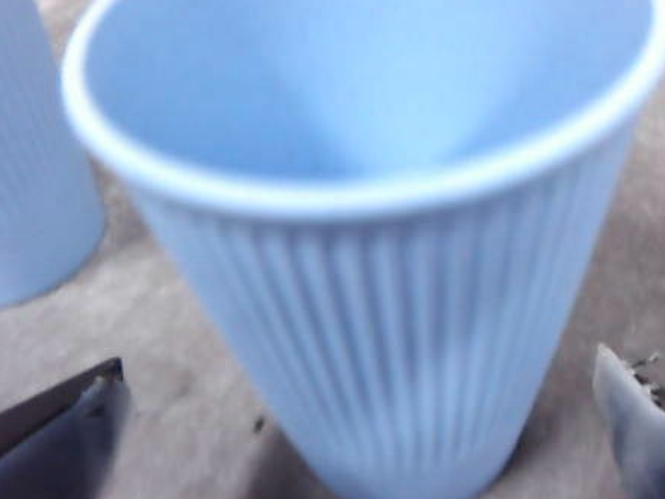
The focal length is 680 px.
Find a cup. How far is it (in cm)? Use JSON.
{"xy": [396, 227], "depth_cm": 7.3}
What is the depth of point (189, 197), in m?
0.076
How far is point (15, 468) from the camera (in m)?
0.093
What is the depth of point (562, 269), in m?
0.094
